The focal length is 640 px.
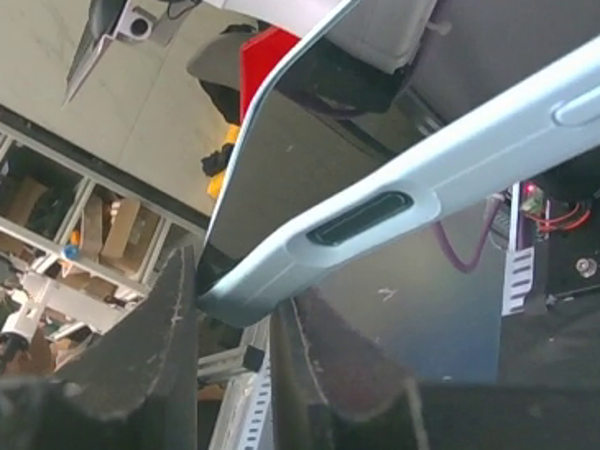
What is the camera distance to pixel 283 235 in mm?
104

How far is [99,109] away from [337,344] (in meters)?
2.93

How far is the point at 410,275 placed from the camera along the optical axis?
2.173 ft

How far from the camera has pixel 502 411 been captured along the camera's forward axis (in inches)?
1.37

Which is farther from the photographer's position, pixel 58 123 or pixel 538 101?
pixel 58 123

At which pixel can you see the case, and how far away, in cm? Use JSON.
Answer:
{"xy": [490, 155], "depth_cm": 8.6}

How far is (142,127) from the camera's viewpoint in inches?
114.94

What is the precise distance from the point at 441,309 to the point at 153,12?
44.3cm

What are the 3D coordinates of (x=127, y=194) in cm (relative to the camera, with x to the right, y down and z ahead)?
(-79.8, -14.1, 290.8)

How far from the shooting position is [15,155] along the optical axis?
276.5cm

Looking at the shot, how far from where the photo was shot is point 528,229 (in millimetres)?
556

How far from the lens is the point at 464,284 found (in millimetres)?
588

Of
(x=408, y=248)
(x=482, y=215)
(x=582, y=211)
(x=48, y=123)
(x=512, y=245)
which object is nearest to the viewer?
(x=582, y=211)

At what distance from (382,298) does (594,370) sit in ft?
0.86

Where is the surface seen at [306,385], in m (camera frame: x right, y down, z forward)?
(0.001, 0.019, 0.077)

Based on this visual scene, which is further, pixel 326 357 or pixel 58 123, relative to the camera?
pixel 58 123

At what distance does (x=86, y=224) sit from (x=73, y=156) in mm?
311

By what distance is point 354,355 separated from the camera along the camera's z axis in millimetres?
88
